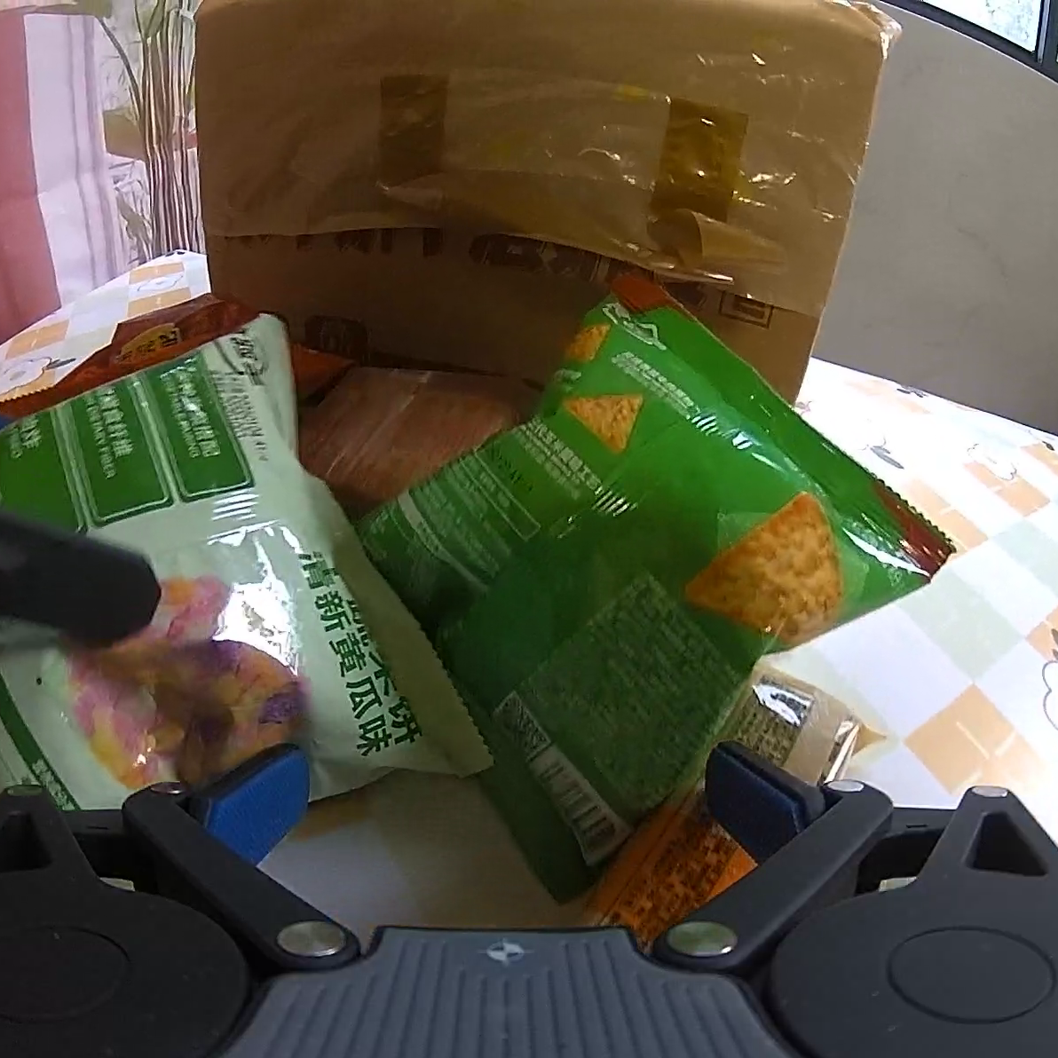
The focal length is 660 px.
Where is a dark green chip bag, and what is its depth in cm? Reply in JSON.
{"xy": [601, 571], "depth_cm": 15.6}
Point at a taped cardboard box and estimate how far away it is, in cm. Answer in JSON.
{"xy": [675, 138], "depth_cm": 18.7}
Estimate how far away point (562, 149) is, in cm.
20.2
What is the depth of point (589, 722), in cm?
15.9
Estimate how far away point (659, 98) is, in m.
0.179
